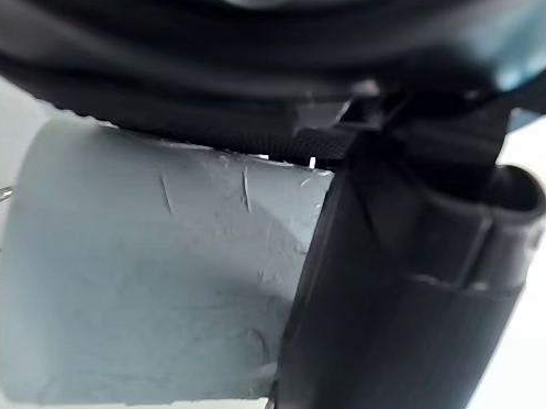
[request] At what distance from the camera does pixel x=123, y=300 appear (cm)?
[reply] 7.7
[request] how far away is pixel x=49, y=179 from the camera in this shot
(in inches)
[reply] 3.2
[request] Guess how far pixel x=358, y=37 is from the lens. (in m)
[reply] 0.047
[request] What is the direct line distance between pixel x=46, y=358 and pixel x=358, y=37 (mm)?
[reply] 90
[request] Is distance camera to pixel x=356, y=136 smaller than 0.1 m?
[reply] Yes.
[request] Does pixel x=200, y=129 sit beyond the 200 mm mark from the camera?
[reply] No.
